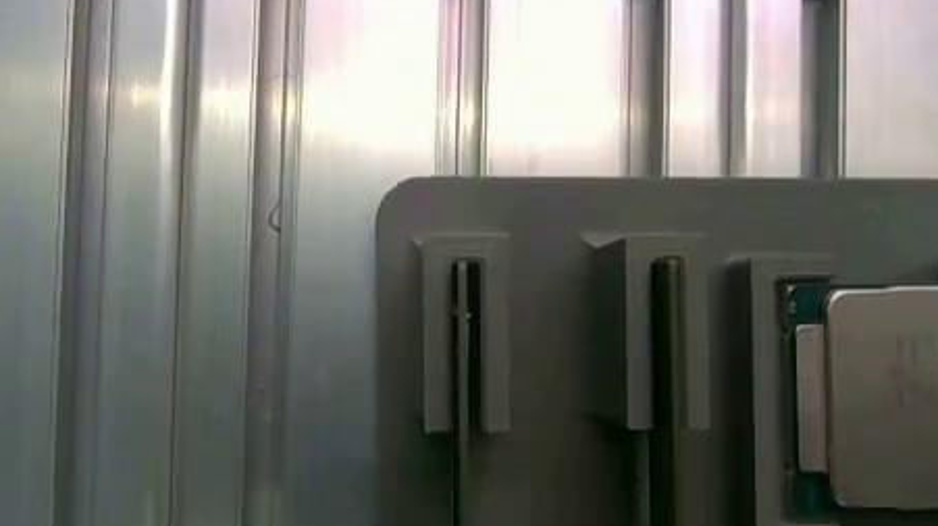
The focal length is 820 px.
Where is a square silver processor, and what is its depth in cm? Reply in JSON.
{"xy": [922, 358], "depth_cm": 15.7}
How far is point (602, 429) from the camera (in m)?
0.168
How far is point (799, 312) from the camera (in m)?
0.160
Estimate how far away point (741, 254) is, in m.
0.171
